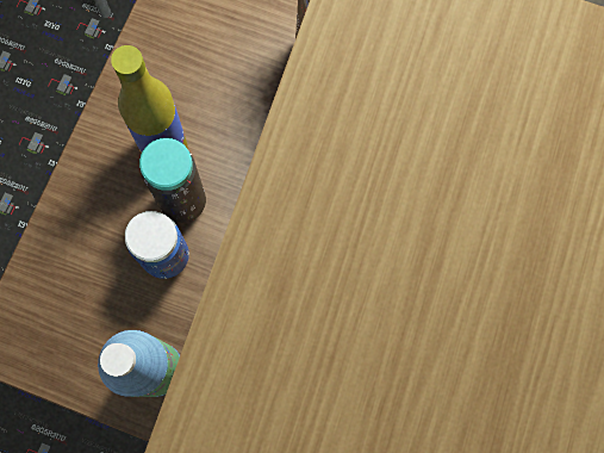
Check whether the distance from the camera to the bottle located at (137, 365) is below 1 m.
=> yes
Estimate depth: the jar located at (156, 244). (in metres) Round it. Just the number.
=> 0.73
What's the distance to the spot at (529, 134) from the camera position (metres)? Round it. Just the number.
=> 0.22
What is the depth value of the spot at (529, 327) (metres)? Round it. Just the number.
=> 0.21
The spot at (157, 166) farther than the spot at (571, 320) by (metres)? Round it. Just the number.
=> 0.50
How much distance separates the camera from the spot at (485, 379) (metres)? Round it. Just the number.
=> 0.20
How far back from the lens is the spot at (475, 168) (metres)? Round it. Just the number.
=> 0.22
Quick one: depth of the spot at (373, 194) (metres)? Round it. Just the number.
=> 0.21
